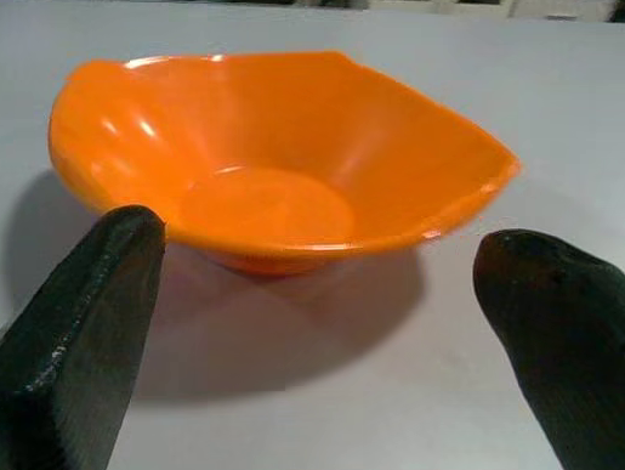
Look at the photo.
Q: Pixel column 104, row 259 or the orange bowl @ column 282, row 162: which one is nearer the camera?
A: It's pixel column 104, row 259.
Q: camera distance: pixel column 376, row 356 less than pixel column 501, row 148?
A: yes
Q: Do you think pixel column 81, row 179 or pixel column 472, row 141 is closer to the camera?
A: Pixel column 81, row 179 is closer.
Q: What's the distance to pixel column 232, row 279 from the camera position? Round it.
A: The camera is 20 centimeters from pixel column 232, row 279.
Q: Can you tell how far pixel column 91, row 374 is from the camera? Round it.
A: Estimated at 6 centimeters.
